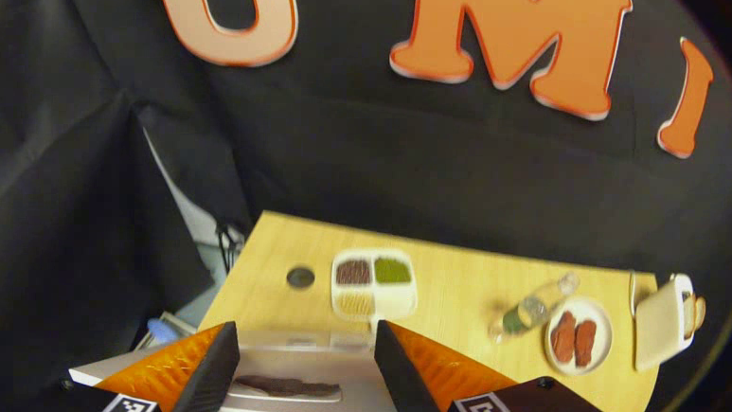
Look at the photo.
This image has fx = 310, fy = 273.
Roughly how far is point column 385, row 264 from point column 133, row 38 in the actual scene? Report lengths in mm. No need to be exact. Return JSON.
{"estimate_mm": 805}
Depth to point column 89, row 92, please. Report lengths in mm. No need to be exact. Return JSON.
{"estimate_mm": 424}
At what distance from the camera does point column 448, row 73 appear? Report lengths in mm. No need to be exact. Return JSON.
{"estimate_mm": 386}
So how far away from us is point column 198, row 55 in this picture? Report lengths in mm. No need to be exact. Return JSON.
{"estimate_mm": 474}
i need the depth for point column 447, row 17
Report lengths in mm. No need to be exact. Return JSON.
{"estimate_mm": 315}
